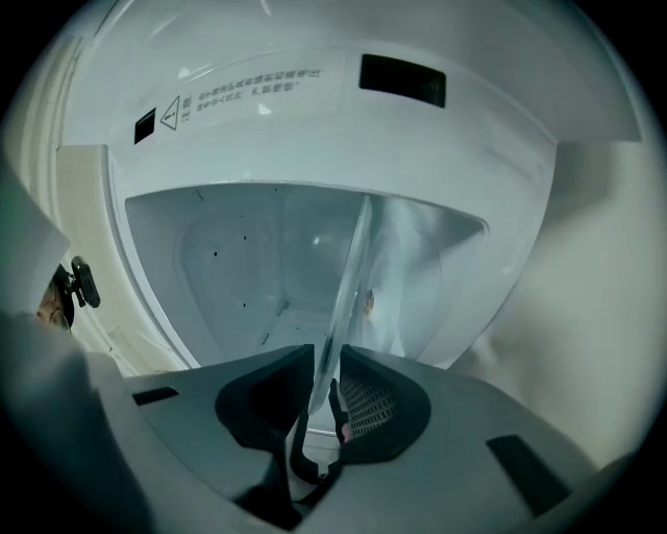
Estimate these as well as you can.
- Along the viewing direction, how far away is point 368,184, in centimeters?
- about 3.8 cm
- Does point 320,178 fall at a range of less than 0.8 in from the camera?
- no
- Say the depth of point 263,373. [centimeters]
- about 5.7 cm
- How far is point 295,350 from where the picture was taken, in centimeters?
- about 8.3 cm
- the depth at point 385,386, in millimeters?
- about 58 mm
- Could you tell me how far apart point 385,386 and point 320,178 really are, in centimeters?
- about 8.3 cm
